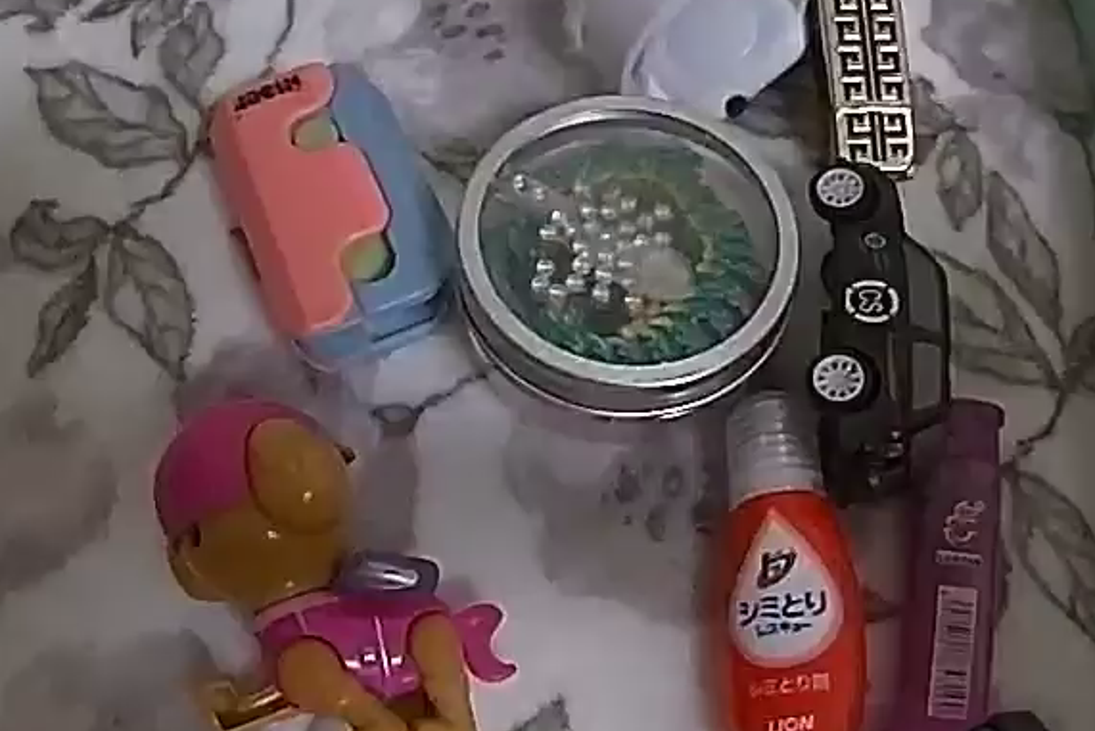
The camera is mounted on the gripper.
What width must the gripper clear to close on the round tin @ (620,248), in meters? about 0.067 meters
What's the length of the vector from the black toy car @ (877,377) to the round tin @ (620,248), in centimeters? about 5.7 centimeters
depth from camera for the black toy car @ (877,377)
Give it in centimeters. about 20.9 centimeters
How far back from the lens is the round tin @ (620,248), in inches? about 9.2 inches
